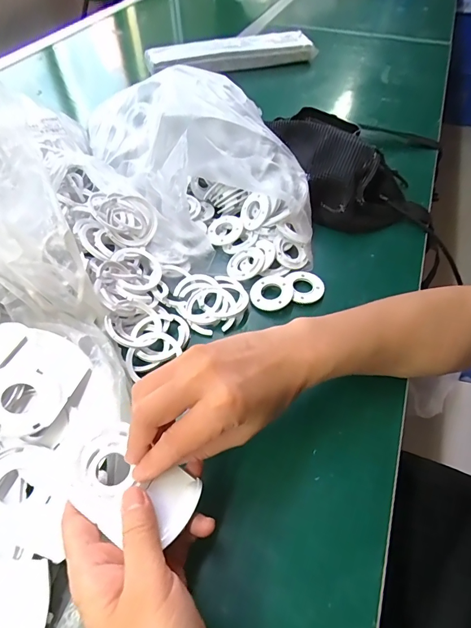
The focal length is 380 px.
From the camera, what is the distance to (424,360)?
12.26 inches

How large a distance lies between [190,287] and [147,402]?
0.201 m

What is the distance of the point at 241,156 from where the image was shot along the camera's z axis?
46.4 centimetres

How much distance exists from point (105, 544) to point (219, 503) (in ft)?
0.285

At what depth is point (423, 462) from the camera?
485mm

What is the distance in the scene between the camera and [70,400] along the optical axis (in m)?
0.298

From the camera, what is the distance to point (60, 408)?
0.287m

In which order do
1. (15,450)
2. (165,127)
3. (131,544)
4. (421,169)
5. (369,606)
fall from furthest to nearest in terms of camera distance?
(421,169)
(165,127)
(15,450)
(369,606)
(131,544)

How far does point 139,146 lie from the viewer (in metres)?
0.465

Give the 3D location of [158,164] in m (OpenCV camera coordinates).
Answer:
(-0.083, -0.162, 0.411)

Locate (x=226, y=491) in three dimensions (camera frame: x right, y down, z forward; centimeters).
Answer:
(-0.7, 13.2, 28.3)

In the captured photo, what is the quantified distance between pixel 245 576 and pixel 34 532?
0.468 ft

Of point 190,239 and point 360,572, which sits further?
point 190,239

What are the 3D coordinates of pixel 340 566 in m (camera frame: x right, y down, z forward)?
(0.071, 0.170, 0.256)

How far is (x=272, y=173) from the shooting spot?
44.8 cm

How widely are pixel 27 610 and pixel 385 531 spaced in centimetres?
23.7

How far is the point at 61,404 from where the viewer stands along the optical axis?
0.288m

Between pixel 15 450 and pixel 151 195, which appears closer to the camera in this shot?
pixel 15 450

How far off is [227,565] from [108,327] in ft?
0.677

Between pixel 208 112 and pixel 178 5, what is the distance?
5.375 ft

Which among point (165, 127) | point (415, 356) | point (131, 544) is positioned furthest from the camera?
point (165, 127)

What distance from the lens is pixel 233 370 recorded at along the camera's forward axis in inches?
8.88
